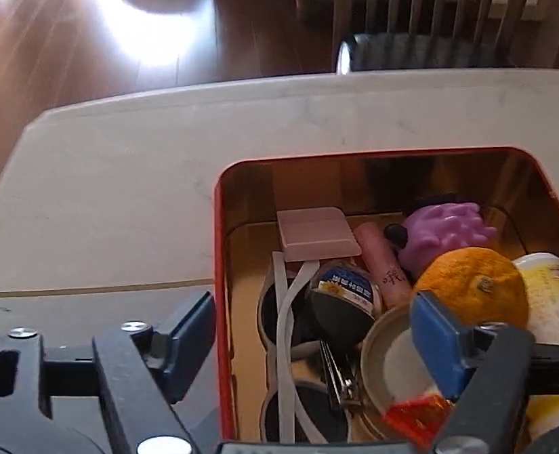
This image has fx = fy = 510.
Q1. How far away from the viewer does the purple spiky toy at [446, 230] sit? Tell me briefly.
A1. Maybe 24.6 cm.

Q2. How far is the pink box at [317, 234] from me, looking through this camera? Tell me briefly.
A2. I'd say 27.5 cm.

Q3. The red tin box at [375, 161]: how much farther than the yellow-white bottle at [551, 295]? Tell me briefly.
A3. The red tin box at [375, 161] is farther by 5.2 cm.

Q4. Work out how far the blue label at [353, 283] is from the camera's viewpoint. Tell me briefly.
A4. Its depth is about 25.5 cm.

